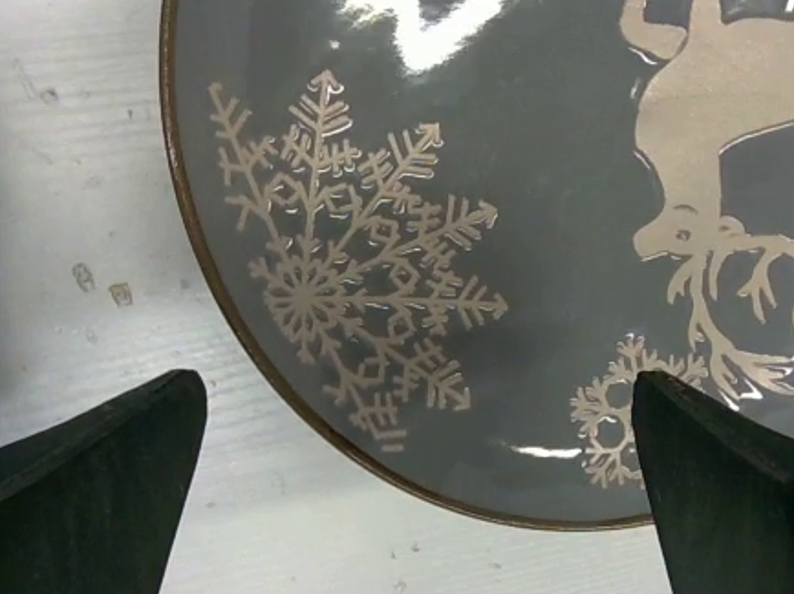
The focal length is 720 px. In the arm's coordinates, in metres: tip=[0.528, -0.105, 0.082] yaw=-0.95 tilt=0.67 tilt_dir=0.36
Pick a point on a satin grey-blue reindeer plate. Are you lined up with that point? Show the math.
Satin grey-blue reindeer plate: at (531, 132)
Where the gripper would land if it went straight down: (402, 353)
Offset right in the image ≈ 0.032 m
Offset up in the image ≈ 0.051 m
Image right, in the arm's axes = (cos(yaw), sin(yaw)) = (cos(-0.95), sin(-0.95)) = (0.582, -0.813)
Image up, in the arm's axes = (-sin(yaw), cos(yaw)) = (0.813, 0.582)
Move = offset right · image right + offset up · image up = 0.032 · (0.582, -0.813) + 0.051 · (0.813, 0.582) = (0.060, 0.004) m
Goal = tip + move = (0.528, -0.105) + (0.060, 0.004) = (0.588, -0.101) m
Length of the move = √(0.060² + 0.004²) = 0.060 m
Lined up (within 0.02 m)? 0.060 ≥ 0.02, so no
